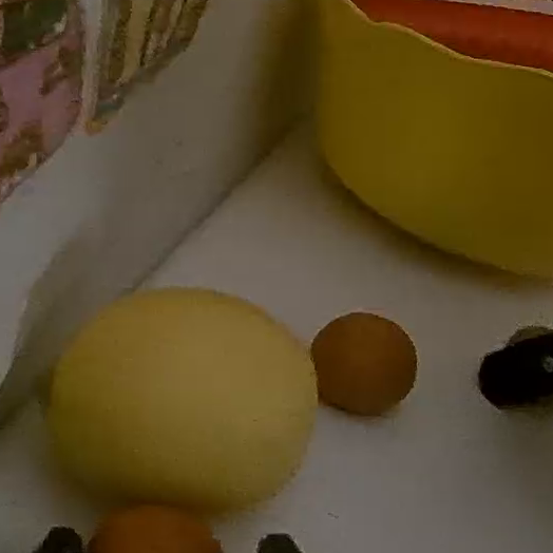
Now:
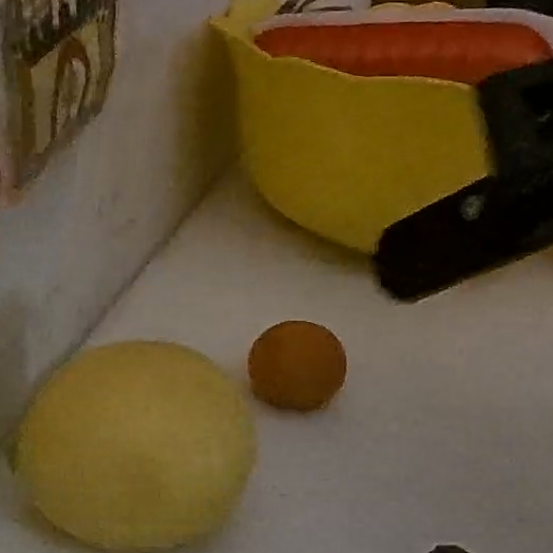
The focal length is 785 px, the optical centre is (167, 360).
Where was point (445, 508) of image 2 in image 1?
[510, 544]
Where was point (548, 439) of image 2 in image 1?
out of view
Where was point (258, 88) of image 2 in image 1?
[344, 52]
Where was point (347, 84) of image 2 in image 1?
[454, 62]
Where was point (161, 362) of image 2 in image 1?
[239, 348]
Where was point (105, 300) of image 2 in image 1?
[157, 258]
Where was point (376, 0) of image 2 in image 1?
out of view
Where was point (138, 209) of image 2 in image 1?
[204, 163]
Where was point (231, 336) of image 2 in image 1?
[291, 317]
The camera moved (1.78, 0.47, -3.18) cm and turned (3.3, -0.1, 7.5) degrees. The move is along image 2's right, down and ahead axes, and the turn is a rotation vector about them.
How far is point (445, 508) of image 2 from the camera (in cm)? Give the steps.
In image 1: (510, 544)
Lens distortion: too large to triangulate
Estimated depth ≈ 23.4 cm
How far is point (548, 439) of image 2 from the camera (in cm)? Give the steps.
In image 1: out of view, so can't triangulate
Estimated depth ≈ 26.4 cm
